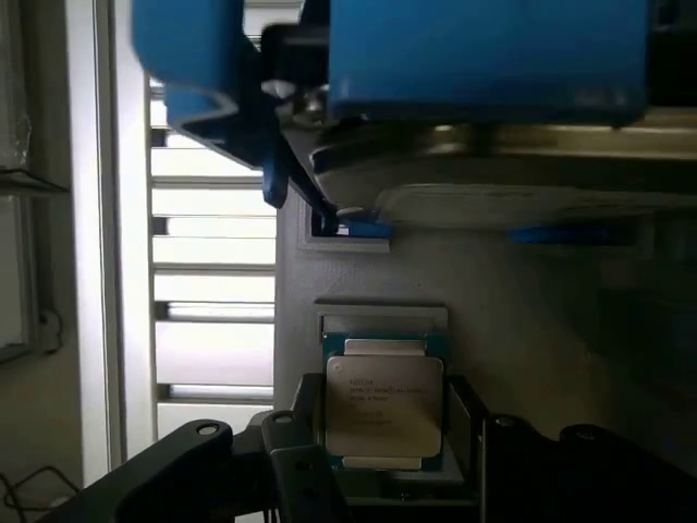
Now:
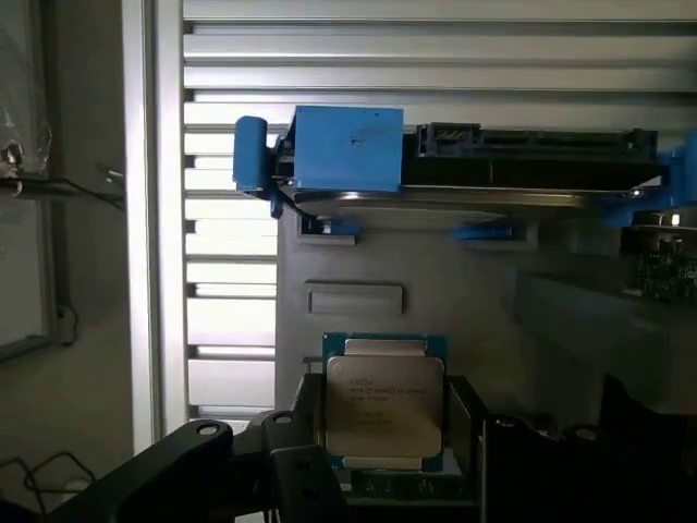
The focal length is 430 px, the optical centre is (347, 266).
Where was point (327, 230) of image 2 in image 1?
[344, 231]
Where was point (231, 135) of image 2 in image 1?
hidden
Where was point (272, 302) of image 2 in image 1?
[270, 326]
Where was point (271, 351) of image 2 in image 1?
[268, 391]
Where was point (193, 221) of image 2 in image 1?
[163, 219]
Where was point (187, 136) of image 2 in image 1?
[154, 104]
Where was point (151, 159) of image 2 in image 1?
[107, 135]
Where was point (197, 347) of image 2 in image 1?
[171, 385]
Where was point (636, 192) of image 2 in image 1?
out of view
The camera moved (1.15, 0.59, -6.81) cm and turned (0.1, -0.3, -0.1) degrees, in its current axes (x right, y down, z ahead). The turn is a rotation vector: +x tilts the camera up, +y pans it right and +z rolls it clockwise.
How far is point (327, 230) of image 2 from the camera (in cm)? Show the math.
Same point in image 1: (344, 231)
Lens distortion: small
Corrected for the turn = (344, 231) rotated by (-0.1, 0.3, 0.1) degrees = (346, 232)
Disparity in x = 346 - 327 = 19 px
Pixels from centre = 346 - 347 = -1 px
Depth = (focal length * move right - pixels from centre * move ahead) / disparity = (430 * 1.15 - (-1) * (-6.81)) / 19 = (494.5 - 6.81) / 19 = 487.69 / 19 = 25.7 cm
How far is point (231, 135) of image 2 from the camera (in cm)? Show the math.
Same point in image 1: hidden, so can't triangulate
Depth ~ 26.3 cm
